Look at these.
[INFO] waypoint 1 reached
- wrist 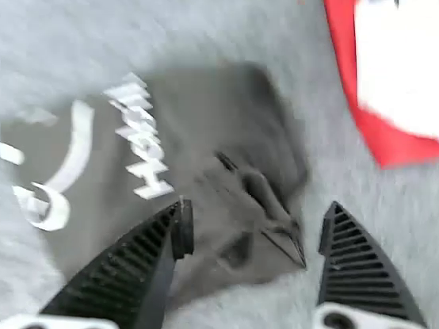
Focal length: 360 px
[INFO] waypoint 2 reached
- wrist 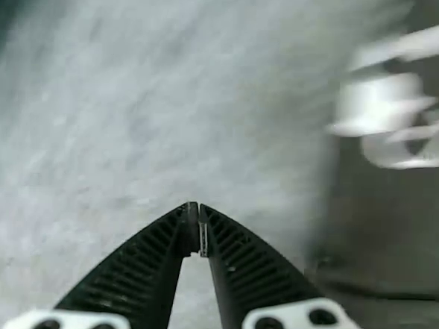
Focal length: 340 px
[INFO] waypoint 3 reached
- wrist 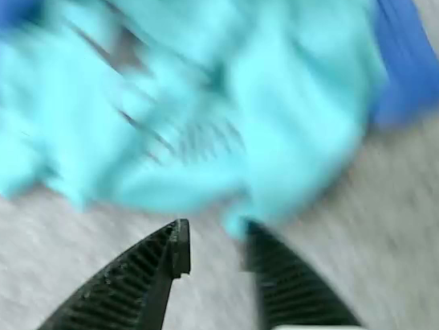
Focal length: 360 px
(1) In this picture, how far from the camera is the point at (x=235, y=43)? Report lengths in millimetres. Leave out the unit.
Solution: 203
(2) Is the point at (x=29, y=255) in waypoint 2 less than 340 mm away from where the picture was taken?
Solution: Yes
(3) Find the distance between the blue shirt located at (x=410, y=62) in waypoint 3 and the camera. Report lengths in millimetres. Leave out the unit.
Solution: 205
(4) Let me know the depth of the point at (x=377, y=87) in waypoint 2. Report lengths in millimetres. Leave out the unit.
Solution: 164
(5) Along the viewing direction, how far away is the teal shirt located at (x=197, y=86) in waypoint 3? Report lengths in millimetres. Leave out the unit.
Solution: 208
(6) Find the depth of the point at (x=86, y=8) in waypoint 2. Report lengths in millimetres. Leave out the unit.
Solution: 148
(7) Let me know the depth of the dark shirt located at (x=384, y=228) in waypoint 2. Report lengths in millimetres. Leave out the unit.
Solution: 184
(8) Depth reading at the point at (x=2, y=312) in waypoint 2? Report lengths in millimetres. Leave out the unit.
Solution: 195
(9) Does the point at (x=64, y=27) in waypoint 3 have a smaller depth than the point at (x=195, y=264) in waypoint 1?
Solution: Yes
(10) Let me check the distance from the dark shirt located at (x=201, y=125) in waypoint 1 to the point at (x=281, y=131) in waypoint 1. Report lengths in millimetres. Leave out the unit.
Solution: 53
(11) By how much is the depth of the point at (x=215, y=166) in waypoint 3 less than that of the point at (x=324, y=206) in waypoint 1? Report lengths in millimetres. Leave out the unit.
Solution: 47
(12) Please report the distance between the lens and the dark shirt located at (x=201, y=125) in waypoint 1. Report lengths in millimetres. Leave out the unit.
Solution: 231
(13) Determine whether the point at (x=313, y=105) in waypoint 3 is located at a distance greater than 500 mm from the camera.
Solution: No
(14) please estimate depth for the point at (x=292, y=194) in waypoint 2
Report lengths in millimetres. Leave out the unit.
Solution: 180
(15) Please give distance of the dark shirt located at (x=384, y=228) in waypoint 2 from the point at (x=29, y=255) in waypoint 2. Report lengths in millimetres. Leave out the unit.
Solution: 193
